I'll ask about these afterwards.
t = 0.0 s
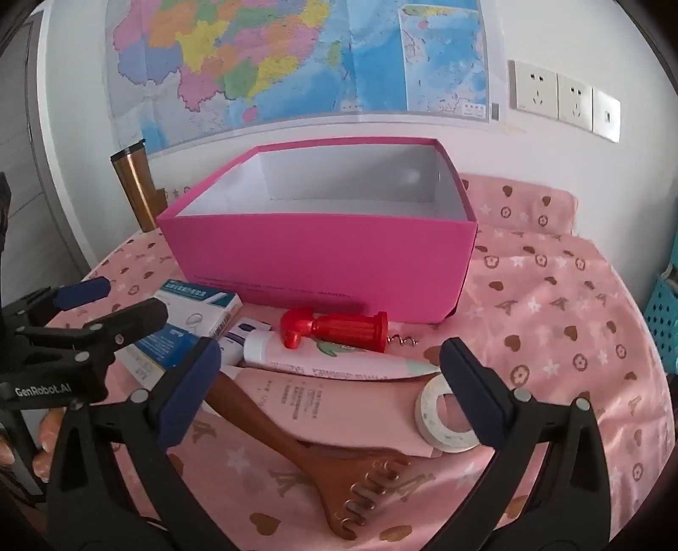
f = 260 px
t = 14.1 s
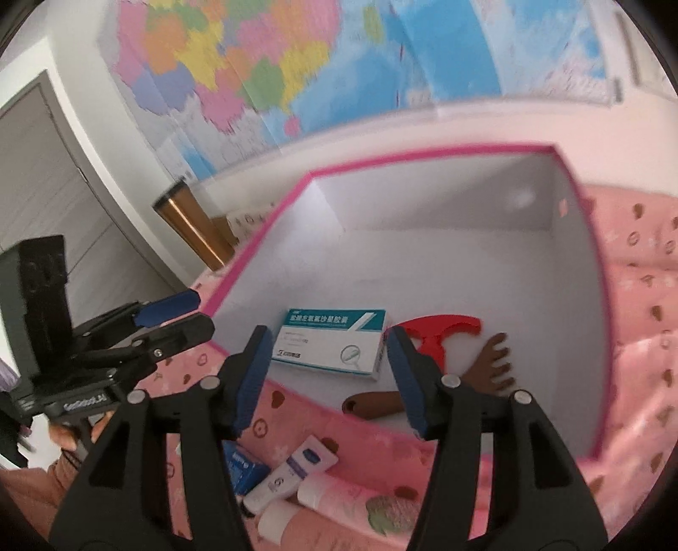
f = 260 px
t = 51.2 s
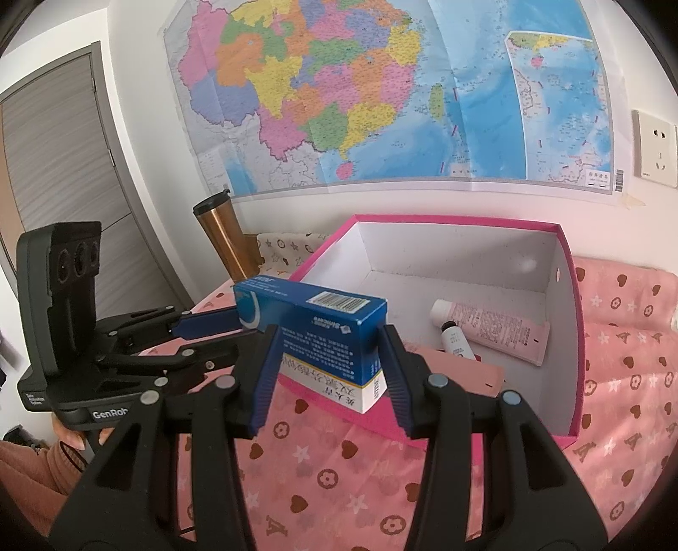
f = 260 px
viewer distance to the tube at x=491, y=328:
23.4 cm
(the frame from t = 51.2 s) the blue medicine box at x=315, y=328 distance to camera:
12.4 cm
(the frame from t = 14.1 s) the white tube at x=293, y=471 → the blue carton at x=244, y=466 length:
4.5 cm
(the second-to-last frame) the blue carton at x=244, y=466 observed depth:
16.8 cm
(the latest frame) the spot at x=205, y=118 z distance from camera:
52.2 cm
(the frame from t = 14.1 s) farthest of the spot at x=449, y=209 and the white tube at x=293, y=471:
The spot at x=449, y=209
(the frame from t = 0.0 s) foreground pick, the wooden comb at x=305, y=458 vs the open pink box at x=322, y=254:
The wooden comb
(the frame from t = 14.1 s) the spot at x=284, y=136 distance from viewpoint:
34.6 cm
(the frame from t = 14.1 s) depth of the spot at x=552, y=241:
19.7 cm
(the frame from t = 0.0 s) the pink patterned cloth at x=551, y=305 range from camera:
21.4 cm
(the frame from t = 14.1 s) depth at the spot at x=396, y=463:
15.1 cm
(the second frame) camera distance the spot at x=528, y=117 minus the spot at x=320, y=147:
-16.8 cm
